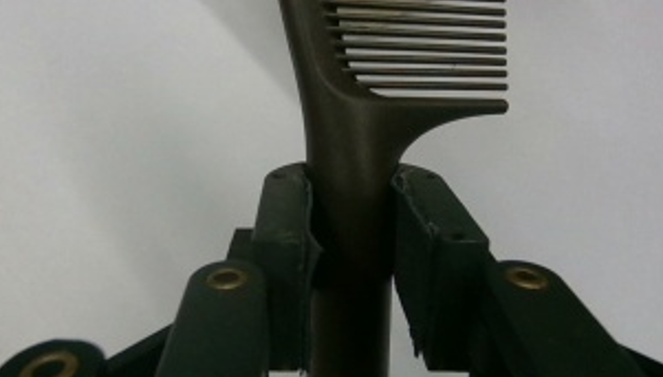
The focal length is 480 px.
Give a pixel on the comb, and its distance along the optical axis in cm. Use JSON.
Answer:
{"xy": [373, 78], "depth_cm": 8.3}

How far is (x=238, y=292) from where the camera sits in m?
0.06

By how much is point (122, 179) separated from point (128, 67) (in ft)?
0.19

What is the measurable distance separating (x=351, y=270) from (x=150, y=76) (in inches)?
6.88

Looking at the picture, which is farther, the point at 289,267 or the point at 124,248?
the point at 124,248

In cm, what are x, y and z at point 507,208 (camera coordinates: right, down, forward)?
(8.1, 0.9, 22.5)

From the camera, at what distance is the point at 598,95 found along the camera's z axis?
0.26 metres

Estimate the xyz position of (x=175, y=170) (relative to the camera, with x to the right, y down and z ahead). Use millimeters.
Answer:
(-68, -8, 206)

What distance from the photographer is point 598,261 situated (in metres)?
0.22

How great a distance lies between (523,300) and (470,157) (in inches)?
6.83

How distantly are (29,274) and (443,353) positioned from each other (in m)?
0.17

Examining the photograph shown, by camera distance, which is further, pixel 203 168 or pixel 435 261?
pixel 203 168

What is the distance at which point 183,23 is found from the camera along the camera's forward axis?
0.762 feet

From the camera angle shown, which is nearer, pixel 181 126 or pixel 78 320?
pixel 78 320

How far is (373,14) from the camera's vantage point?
8.1 centimetres

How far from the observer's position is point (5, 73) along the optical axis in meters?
0.21

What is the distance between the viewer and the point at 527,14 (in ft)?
0.88

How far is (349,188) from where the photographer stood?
8.3 centimetres
